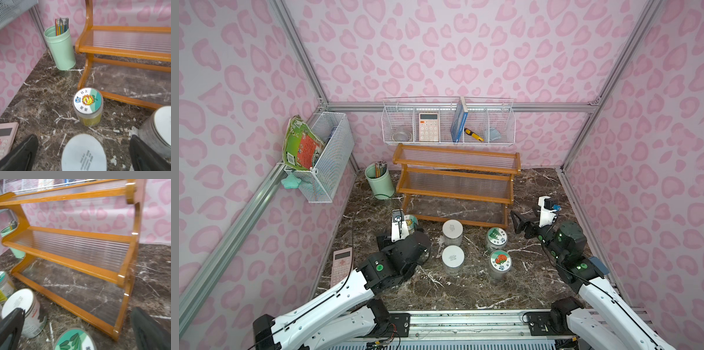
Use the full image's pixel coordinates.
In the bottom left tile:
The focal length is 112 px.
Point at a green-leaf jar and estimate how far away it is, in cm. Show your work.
Pixel: (74, 340)
Endpoints: (57, 338), (92, 338)
Apparent span = 92 - 57 = 35 px
Physical span ≈ 6.8 cm
Distance from the camera = focal length * physical span / apparent span = 112 * 6.8 / 35 = 21.8 cm
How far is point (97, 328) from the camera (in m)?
0.298
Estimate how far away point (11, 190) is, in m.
0.721
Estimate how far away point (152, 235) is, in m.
0.512
